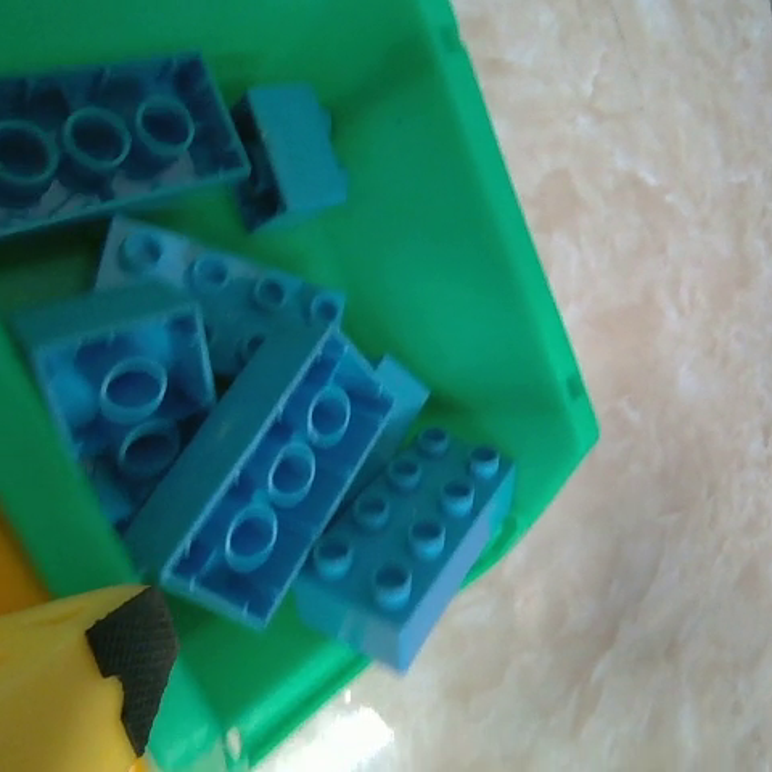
Q: What is the full left/right, up/down, forward/back move of the jaws toward the green bin seen at <470, 275>, in m? Roughly is fine. Digits only. Use signs: + is left and down and forward.
A: 0.00, -0.03, 0.10
